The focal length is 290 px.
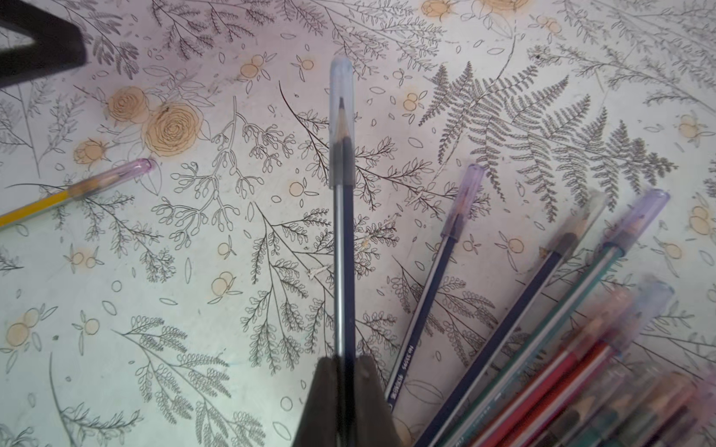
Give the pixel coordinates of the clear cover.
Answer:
(338,119)

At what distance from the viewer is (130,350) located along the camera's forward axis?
0.510 feet

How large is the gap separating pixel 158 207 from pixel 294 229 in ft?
0.288

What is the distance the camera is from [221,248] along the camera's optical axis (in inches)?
6.70

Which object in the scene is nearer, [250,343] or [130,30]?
[250,343]

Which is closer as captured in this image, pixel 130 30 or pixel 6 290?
pixel 6 290

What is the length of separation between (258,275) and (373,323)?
2.75 inches

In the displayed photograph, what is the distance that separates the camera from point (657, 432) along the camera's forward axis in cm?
14.8

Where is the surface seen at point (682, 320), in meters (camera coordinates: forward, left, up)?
(0.168, -0.175, -0.049)

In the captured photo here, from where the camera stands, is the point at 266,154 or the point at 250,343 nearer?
the point at 250,343

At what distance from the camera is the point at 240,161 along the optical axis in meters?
0.184

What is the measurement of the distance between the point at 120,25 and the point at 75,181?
4.79 inches

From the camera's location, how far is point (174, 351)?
15.6 cm

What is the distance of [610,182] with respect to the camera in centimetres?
18.7

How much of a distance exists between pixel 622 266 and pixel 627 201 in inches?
1.54

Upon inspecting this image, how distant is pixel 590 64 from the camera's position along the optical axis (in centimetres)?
20.9

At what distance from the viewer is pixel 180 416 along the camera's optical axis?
149 millimetres

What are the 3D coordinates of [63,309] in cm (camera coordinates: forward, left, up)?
(16.0, 16.9, -4.6)
